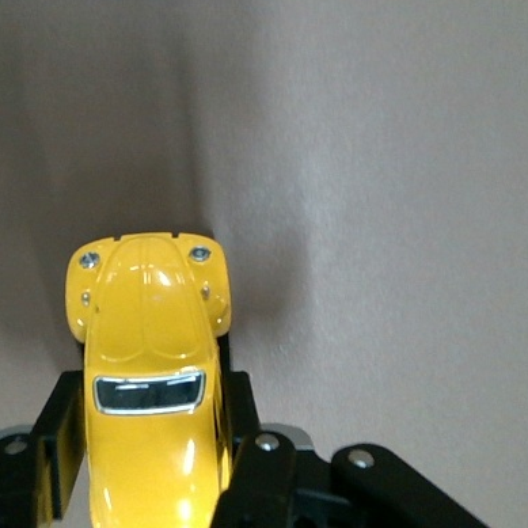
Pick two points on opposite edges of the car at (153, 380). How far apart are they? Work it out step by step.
True size ~ 3.5 cm
Opposite edges: (83, 380), (220, 380)
Size in the image = 220 - 83 = 137 px
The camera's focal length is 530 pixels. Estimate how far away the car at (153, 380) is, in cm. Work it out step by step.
Depth = focal length * true size / size in the image = 530 * 3.5 / 137 = 13.5 cm
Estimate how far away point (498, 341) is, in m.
0.17
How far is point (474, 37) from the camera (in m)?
0.15
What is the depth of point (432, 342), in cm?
16.7
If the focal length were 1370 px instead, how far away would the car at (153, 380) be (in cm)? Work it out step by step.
Depth = focal length * true size / size in the image = 1370 * 3.5 / 137 = 35.0 cm
